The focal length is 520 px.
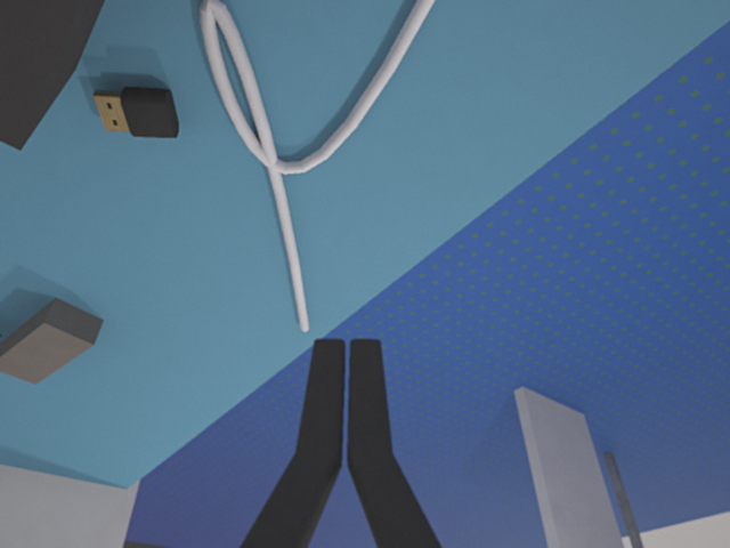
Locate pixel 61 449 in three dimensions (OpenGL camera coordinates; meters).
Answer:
(-0.299, -0.172, -0.516)

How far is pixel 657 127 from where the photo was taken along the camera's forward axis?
4.210 feet

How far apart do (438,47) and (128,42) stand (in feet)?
0.410

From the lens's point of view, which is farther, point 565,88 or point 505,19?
point 565,88

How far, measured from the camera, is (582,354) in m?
2.079

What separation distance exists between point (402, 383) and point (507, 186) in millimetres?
2031

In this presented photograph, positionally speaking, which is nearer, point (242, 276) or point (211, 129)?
point (211, 129)

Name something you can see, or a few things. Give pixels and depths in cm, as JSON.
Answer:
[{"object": "block", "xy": [48, 341], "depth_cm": 33.7}, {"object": "plug", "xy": [138, 111], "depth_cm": 22.2}]

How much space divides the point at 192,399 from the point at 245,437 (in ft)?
7.732

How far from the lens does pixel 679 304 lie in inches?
72.22

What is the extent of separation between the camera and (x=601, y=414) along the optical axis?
8.186ft

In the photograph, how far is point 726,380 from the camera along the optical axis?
2.257 meters

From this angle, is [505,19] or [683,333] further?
[683,333]

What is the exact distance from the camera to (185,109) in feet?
0.766

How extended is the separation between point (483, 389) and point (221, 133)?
7.228 feet

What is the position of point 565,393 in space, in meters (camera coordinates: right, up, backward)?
(0.888, -0.529, -2.324)

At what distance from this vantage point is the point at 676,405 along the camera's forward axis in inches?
95.78

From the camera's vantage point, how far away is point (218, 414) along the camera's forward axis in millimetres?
464
